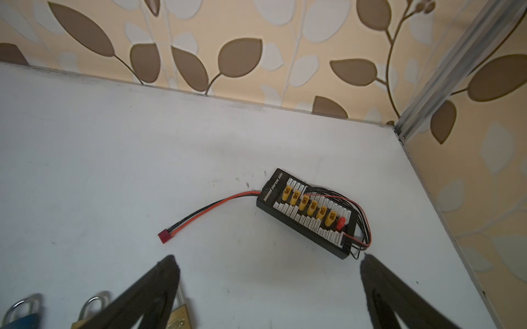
How far does the camera sit from the black balance charging board at x=306, y=212?
10.5 inches
gripper pushed 3 inches where it points... still short of the red-and-black lead at x=210, y=209?
yep
In the left-right direction, how far is the red-and-black lead at x=210, y=209 from the fingers?
left: 3.2 inches
